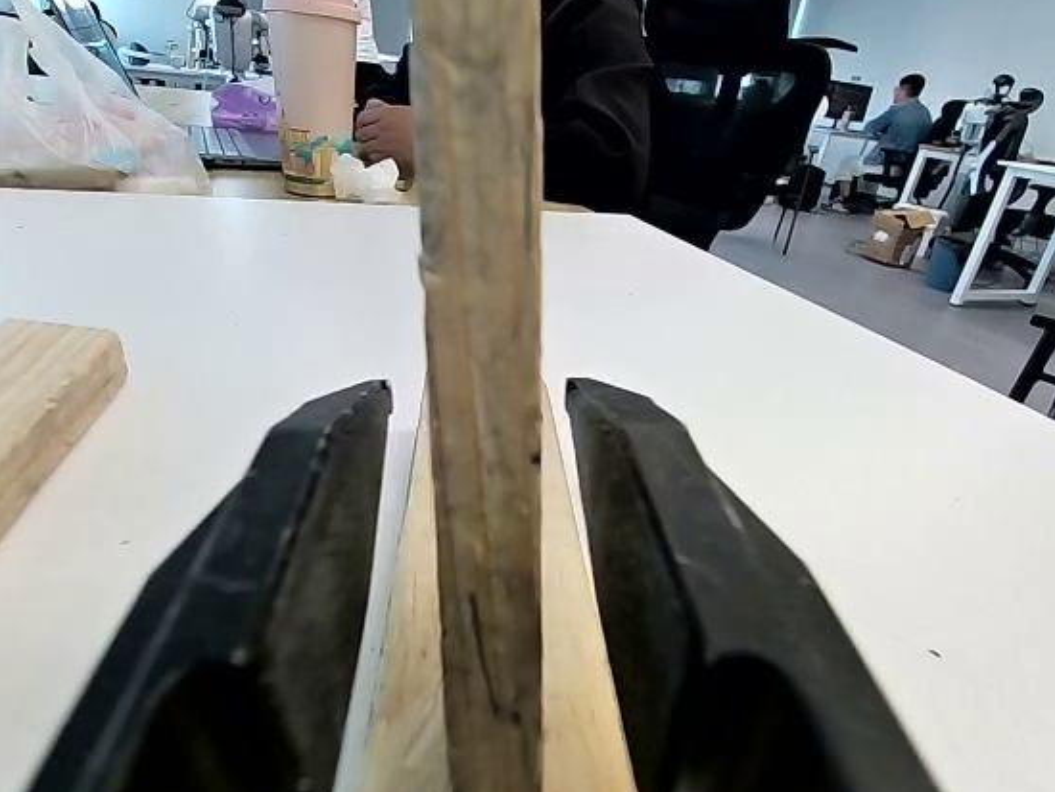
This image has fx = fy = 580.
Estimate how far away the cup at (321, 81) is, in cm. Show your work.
Real size ≈ 8.0 cm
Opposite edges: (274, 83), (353, 80)
Apparent size = √((353 - 274)² + (83 - 80)²) = 79 px
Depth = focal length · real size / apparent size = 580 · 8.0 / 79 = 58.7 cm
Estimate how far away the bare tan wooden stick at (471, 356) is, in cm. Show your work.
Real size ≈ 1.1 cm
Opposite edges: (428, 357), (537, 355)
Apparent size = √((537 - 428)² + (357 - 355)²) = 109 px
Depth = focal length · real size / apparent size = 580 · 1.1 / 109 = 5.9 cm
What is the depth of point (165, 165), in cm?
53.9
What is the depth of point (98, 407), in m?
0.194
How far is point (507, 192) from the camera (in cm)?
5.8
